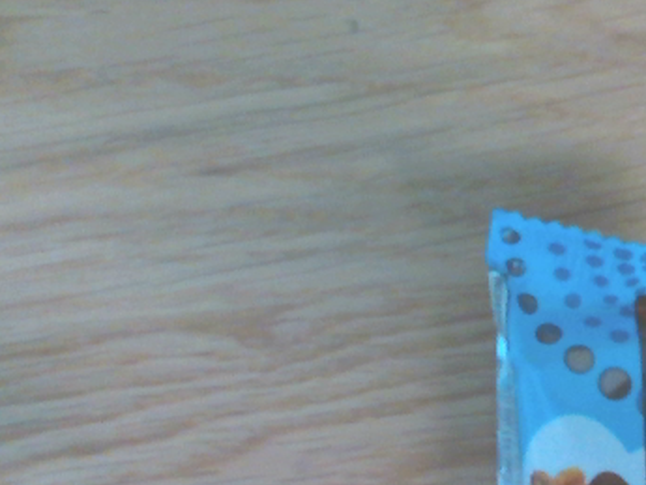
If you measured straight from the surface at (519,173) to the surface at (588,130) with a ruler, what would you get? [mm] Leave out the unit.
14

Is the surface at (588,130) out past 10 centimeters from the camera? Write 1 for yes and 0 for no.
1

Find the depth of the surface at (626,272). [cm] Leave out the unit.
17.2

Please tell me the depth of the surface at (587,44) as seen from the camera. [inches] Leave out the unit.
7.4

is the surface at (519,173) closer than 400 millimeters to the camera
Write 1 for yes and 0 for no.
1

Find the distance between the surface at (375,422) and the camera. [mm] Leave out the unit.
189

